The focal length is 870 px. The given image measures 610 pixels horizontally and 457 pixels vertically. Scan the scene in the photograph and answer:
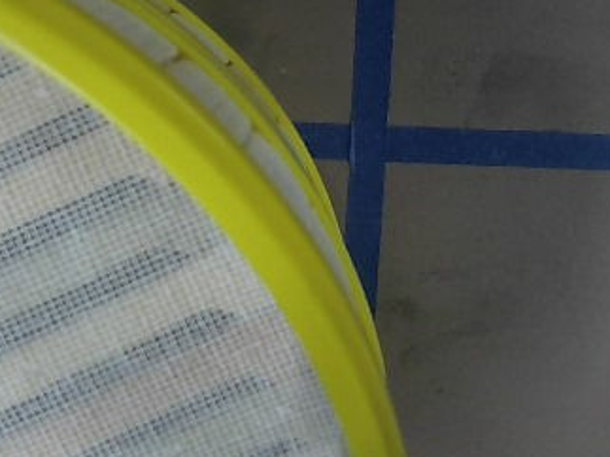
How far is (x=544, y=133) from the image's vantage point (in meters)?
0.233

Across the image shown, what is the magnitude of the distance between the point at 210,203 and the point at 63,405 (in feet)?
0.204

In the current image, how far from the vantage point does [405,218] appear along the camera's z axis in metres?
0.239

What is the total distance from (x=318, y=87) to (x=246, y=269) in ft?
0.301

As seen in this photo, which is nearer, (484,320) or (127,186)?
(127,186)

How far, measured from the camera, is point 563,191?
0.237 meters

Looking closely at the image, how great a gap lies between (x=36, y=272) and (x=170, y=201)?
0.027 meters

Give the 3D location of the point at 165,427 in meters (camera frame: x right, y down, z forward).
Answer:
(-0.025, 0.036, 0.160)

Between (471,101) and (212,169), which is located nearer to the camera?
(212,169)

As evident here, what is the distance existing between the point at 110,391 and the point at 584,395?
0.496 feet

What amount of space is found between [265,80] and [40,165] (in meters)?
0.093

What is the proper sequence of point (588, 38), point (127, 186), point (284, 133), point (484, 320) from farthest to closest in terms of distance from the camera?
point (484, 320), point (588, 38), point (284, 133), point (127, 186)

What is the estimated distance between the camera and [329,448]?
15.8 centimetres

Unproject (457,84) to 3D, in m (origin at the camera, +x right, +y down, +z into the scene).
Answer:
(0.041, -0.038, 0.229)

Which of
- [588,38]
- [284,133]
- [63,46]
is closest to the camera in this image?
[63,46]

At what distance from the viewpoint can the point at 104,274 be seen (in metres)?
0.152

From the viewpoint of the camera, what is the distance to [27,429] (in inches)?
6.27

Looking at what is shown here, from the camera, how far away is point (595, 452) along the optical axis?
0.846 feet

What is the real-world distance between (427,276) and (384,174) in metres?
0.032

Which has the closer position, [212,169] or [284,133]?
[212,169]

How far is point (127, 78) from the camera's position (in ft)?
0.369

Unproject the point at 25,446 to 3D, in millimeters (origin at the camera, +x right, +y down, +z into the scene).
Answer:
(-50, 39, 160)

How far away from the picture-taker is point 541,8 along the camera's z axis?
0.224 m
